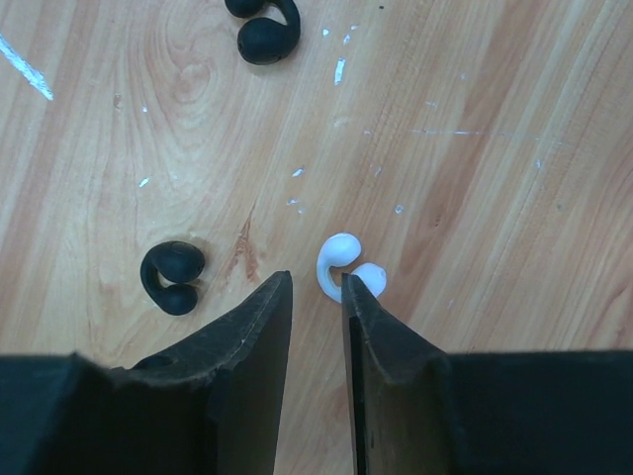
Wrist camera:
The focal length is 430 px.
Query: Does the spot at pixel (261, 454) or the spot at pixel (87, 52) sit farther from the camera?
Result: the spot at pixel (87, 52)
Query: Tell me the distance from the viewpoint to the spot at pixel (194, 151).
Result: 15.1 cm
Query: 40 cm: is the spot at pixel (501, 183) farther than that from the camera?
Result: no
